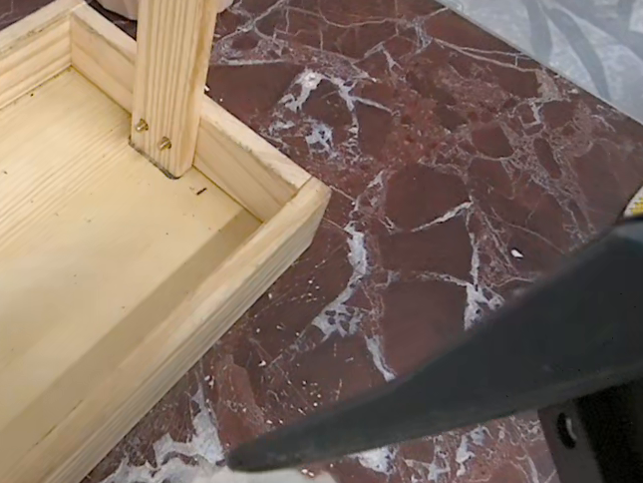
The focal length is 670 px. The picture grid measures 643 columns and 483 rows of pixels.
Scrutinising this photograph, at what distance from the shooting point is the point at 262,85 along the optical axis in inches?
21.17

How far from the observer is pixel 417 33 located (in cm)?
62.7

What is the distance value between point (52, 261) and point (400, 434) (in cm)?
32.4

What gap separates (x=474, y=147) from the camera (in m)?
0.562

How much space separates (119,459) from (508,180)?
353 mm

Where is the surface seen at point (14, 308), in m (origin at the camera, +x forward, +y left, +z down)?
(0.366, 0.181, 0.037)

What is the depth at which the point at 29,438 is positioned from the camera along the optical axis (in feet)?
1.077

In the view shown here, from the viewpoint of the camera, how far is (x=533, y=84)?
2.051 feet

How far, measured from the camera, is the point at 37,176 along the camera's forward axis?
42.1 centimetres

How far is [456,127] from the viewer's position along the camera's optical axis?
0.569 metres

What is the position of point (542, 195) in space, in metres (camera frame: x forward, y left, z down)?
(0.551, -0.155, -0.032)

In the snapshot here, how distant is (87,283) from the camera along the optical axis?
0.389m

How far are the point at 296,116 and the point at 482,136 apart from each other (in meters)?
0.148

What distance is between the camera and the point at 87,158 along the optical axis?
0.442m

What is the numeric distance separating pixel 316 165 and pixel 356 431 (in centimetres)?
39.5

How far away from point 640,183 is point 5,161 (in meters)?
0.478

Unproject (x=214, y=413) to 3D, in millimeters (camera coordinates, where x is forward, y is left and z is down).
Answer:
(375, 63, 91)

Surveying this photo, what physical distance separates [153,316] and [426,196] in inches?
8.91
